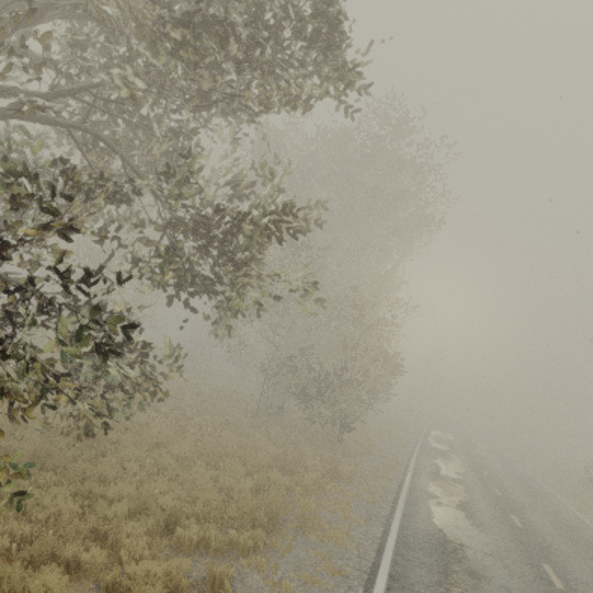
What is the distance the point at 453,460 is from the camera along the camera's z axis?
26.4 m

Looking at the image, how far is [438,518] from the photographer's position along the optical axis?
1342cm

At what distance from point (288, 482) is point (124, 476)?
4775 millimetres

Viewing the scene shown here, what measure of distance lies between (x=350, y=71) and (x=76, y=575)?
8394 millimetres

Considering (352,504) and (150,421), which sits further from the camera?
(150,421)

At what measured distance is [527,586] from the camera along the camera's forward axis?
965 centimetres

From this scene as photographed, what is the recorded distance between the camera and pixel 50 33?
6188 millimetres

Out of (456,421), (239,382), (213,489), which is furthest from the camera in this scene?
(456,421)

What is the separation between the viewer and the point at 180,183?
7069 millimetres

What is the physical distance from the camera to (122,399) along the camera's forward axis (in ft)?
33.0

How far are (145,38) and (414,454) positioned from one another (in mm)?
23553

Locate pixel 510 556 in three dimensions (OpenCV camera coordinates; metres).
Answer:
(5.25, 6.39, 11.44)

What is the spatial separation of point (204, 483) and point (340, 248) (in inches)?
799

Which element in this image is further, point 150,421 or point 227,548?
point 150,421

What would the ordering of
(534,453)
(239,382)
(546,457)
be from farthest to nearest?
(534,453)
(546,457)
(239,382)

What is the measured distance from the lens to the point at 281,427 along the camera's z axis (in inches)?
892

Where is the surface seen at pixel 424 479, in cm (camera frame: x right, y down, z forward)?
(518, 744, 1906)

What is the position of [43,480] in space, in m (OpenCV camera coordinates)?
(-4.76, 3.49, 8.79)

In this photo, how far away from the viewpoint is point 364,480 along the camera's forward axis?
1680 centimetres

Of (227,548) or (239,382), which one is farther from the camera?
(239,382)

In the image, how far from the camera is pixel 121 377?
9.21m
